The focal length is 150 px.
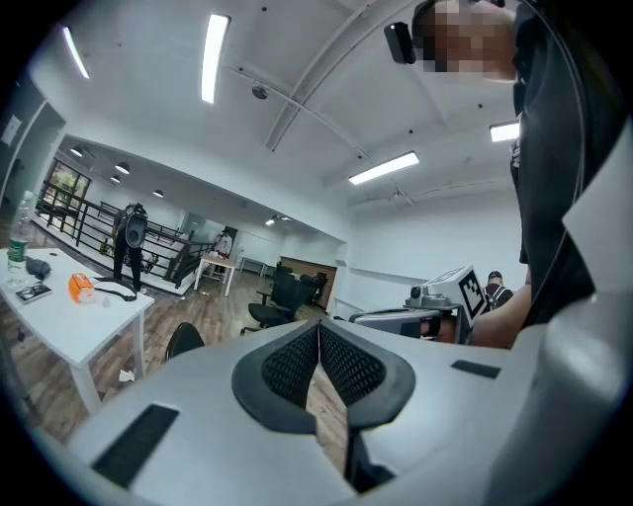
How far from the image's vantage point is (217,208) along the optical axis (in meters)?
5.25

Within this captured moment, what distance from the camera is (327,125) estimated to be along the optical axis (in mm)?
1598

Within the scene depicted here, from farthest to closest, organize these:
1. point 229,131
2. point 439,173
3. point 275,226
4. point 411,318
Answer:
point 275,226, point 229,131, point 439,173, point 411,318

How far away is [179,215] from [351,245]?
7.49 metres

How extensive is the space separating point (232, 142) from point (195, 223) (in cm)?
521.9

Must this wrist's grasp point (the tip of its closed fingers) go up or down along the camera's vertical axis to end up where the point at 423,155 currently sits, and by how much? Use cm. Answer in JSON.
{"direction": "up", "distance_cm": 149.1}

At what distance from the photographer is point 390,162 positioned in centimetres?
170.6

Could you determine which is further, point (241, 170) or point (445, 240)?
point (241, 170)

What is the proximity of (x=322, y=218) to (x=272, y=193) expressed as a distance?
1332 millimetres

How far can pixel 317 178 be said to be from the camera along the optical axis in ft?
11.46

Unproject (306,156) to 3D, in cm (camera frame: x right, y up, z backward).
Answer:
(-19.8, 194.1, -284.6)

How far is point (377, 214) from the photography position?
140.66 inches

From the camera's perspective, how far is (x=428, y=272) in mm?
2274

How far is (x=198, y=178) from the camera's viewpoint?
2.13 metres

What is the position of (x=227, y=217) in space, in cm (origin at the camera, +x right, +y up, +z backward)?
(-352.8, 123.4, -544.3)

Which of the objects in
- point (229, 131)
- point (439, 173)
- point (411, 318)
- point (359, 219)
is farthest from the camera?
point (359, 219)

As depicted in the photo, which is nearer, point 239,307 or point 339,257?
point 239,307

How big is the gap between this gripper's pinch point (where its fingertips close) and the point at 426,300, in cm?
15.5

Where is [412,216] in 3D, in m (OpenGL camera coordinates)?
(2.046, 0.663, -2.769)

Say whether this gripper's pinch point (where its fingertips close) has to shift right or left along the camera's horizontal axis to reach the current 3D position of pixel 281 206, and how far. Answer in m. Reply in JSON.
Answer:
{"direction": "left", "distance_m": 0.723}

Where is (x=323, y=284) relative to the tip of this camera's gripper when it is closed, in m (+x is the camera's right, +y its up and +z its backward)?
(0.252, -1.056, -4.412)

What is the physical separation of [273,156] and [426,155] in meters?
2.90

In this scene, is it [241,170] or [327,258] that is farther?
[327,258]

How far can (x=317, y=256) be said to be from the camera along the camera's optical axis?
521.5cm

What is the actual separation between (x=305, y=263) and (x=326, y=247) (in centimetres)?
133.1

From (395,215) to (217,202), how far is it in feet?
20.47

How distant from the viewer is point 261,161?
2743 millimetres
